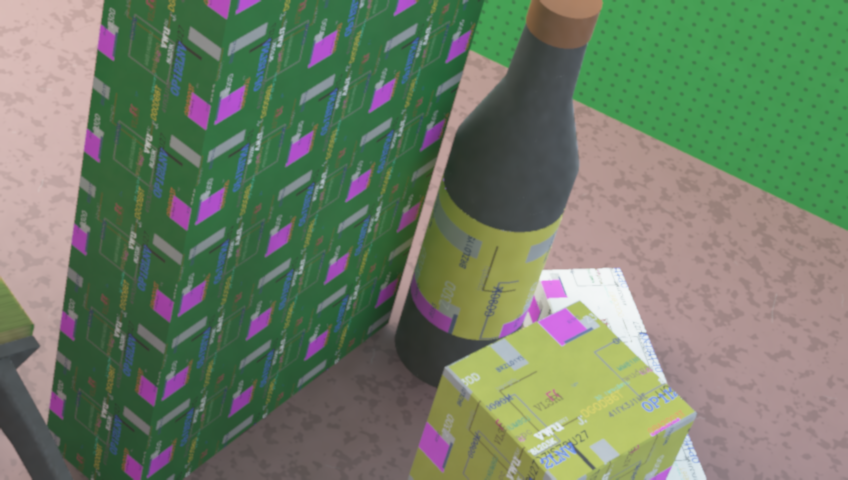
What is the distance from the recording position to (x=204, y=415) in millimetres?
932

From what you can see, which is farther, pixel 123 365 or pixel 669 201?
pixel 669 201

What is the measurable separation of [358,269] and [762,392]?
0.788 feet

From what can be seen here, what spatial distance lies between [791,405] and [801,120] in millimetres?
221

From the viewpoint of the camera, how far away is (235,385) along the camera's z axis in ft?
3.09

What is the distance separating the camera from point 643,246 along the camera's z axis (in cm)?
113.9

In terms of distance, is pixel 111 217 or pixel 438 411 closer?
pixel 438 411

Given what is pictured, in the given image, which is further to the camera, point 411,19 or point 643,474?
point 411,19

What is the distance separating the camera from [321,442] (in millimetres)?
991

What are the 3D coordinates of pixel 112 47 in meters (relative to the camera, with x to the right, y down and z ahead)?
(-0.118, -0.073, 0.784)

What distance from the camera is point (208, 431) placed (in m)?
0.95

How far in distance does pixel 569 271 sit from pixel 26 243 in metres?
0.28

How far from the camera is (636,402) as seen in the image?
78.1 centimetres

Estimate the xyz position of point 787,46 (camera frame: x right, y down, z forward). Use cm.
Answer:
(21.2, -11.3, 120.2)

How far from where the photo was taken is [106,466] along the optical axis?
93.0cm

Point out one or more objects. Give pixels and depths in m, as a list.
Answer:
- bottle [499, 198]: 0.940 m

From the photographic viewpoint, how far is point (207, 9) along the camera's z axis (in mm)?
739

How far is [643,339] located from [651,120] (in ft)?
0.89
